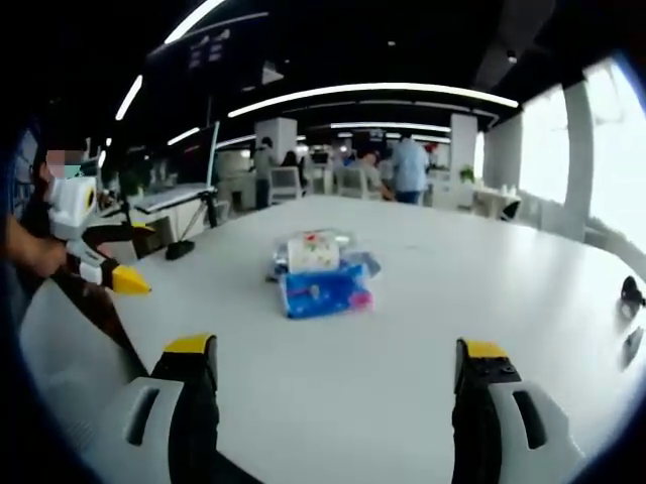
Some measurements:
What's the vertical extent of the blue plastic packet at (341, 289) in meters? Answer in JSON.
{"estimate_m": 0.041}
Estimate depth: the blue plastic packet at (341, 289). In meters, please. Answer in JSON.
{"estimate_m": 0.331}
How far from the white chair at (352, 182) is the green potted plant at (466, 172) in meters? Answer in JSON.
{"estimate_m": 2.062}
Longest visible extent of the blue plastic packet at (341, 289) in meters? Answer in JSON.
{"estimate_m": 0.128}
